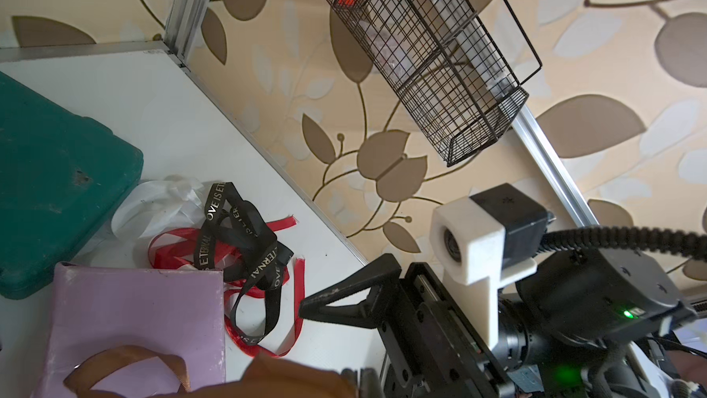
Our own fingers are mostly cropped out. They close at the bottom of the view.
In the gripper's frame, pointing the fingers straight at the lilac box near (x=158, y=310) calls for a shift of 20.1 centimeters left and 9.8 centimeters down.
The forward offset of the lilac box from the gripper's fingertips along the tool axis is 14.2 centimeters.
